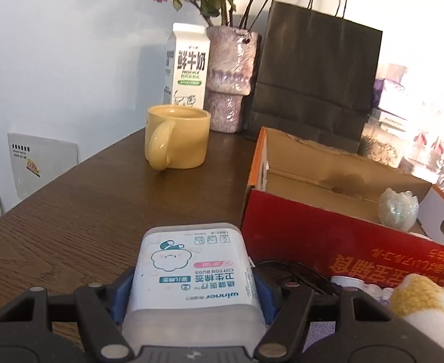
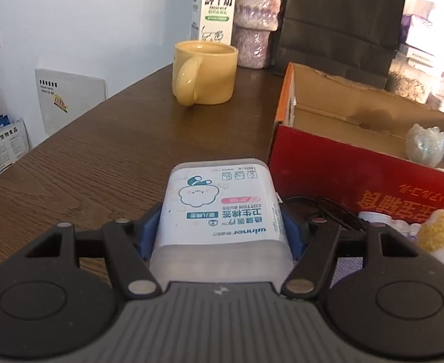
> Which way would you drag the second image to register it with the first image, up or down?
down
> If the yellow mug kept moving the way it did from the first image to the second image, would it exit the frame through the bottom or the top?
the top
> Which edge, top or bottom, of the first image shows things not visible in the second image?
top
